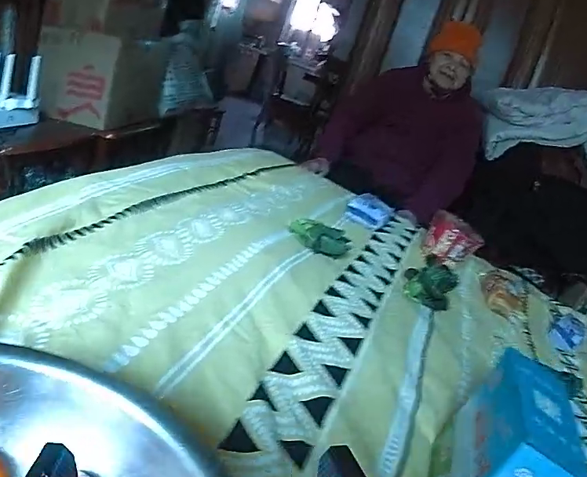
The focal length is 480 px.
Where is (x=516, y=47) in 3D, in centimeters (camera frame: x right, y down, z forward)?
(98.5, -85.4, 182.3)

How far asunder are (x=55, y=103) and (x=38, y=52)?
195 millimetres

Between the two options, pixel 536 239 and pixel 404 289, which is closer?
pixel 404 289

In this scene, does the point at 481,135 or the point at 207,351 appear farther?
the point at 481,135

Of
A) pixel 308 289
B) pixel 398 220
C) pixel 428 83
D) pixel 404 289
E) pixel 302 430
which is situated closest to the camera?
pixel 302 430

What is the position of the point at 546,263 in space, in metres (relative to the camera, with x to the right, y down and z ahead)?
(0.863, 0.044, 1.479)

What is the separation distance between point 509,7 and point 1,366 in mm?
2201

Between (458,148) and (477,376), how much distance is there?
1.031 metres

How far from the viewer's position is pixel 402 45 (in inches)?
77.18

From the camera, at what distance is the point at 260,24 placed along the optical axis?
15.222ft

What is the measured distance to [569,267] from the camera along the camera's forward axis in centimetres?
145.1

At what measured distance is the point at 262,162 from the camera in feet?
4.050

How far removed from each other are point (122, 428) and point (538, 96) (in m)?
1.708

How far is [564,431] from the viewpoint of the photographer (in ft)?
1.098

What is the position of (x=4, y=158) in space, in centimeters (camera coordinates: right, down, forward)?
(-72.5, -23.9, 107.4)

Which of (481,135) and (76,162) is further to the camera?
(481,135)

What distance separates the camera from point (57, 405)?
26.6cm

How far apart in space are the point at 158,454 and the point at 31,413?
88 millimetres

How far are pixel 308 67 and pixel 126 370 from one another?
4.554 metres

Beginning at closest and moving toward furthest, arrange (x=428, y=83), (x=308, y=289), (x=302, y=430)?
(x=302, y=430) → (x=308, y=289) → (x=428, y=83)

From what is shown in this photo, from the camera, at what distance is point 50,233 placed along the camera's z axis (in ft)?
1.735

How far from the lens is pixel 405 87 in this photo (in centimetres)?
159.2

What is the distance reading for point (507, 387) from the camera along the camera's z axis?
0.390m
